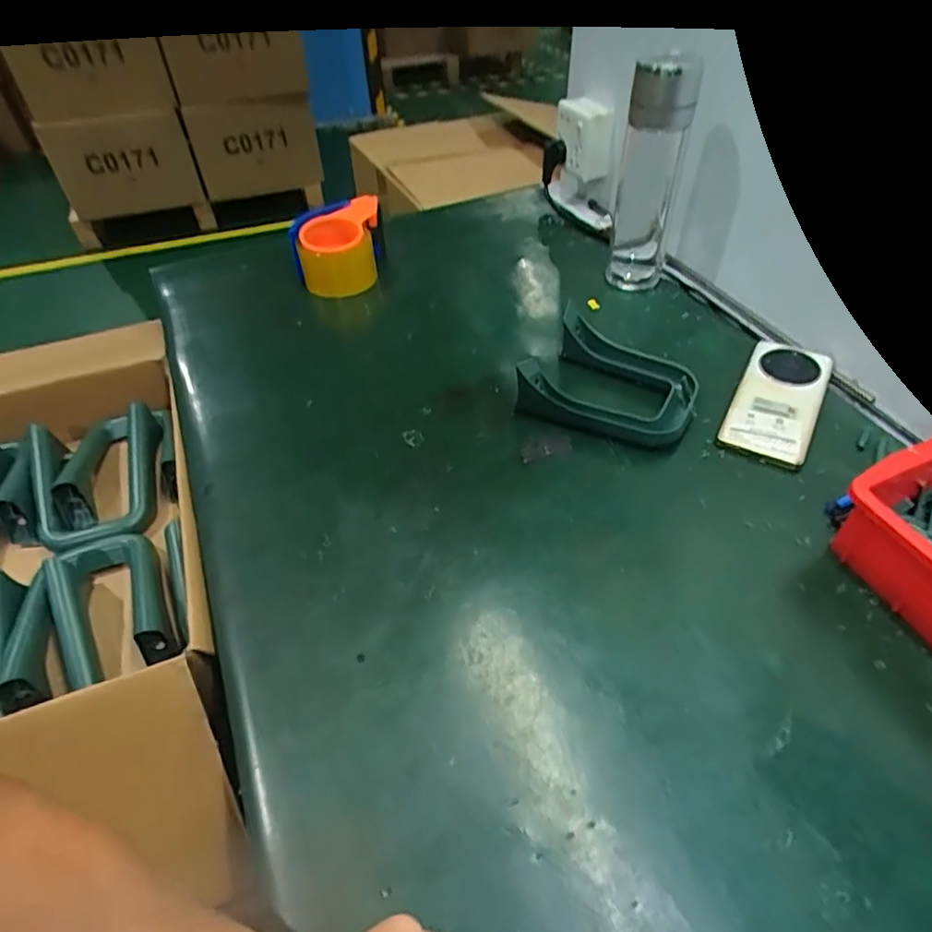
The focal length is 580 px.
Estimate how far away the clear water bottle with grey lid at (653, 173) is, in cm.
67.8
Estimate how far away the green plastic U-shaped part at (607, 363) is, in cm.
57.0
